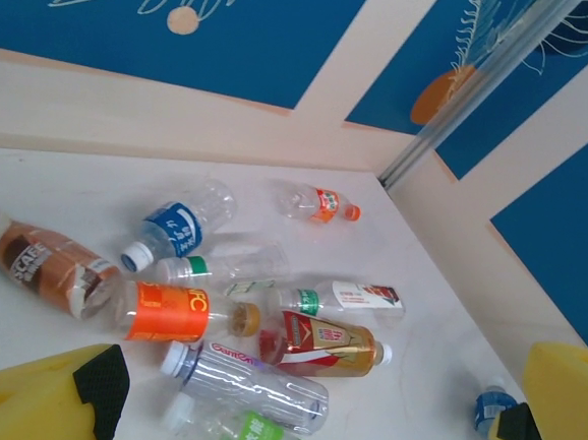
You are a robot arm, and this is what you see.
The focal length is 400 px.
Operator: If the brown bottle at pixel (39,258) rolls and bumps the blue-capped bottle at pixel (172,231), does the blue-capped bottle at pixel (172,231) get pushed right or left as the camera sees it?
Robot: Right.
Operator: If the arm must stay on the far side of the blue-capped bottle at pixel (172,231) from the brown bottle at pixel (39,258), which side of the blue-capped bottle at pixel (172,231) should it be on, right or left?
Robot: Right.
